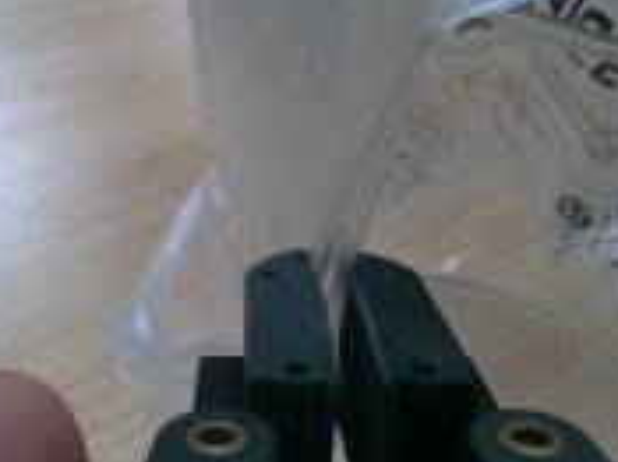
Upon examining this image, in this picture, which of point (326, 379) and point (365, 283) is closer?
point (326, 379)

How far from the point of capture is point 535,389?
0.253 m

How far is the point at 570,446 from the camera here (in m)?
0.071

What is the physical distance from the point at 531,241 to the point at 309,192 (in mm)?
199

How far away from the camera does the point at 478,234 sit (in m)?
0.316

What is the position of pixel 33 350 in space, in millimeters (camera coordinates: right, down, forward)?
(-87, 38, 236)

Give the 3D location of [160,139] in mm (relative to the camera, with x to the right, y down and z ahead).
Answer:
(-66, -40, 338)

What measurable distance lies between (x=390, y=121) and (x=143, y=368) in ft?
0.521

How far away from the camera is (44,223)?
0.929 ft

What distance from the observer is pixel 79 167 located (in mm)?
313

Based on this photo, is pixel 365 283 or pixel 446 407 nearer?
pixel 446 407

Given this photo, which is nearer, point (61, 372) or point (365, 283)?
point (365, 283)

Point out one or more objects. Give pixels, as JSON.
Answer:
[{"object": "film", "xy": [305, 75]}]

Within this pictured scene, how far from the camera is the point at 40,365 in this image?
0.232 m

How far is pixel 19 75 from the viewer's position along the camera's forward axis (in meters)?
0.365

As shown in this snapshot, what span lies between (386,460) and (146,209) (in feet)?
0.769

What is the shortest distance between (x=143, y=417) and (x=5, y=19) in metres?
0.277

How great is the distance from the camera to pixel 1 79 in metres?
0.359
